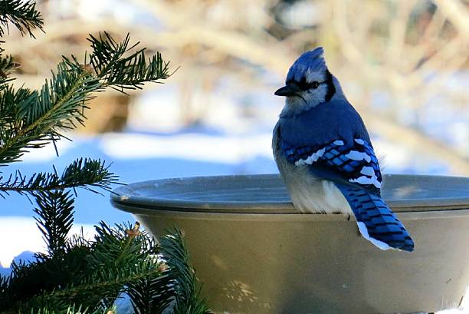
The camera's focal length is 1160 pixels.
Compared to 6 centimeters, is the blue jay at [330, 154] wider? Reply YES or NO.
YES
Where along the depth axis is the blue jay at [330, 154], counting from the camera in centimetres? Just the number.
129
